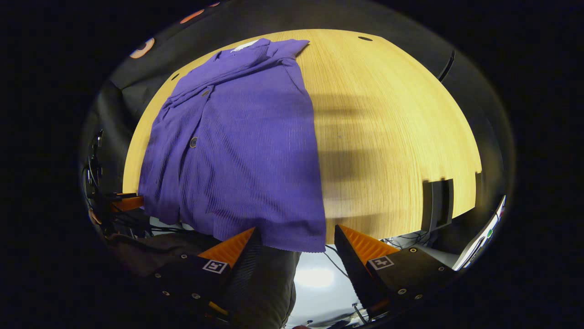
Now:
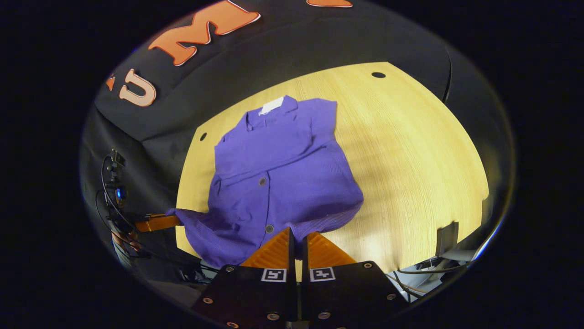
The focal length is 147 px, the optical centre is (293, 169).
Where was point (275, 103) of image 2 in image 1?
[249, 43]
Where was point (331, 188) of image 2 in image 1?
[273, 93]
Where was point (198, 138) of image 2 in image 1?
[170, 79]
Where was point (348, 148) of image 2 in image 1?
[307, 68]
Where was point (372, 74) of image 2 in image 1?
[359, 37]
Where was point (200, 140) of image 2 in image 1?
[172, 79]
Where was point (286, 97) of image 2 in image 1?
[262, 39]
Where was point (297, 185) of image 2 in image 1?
[236, 92]
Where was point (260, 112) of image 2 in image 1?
[232, 50]
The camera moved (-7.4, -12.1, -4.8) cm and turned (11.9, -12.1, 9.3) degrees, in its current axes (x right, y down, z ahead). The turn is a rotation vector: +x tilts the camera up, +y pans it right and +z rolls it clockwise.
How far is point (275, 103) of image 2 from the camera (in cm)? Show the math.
In image 1: (249, 43)
Lens distortion: too large to triangulate
Depth ≈ 45.5 cm
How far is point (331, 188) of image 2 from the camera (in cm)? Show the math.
In image 1: (273, 93)
Lens distortion: too large to triangulate
Depth ≈ 26.0 cm
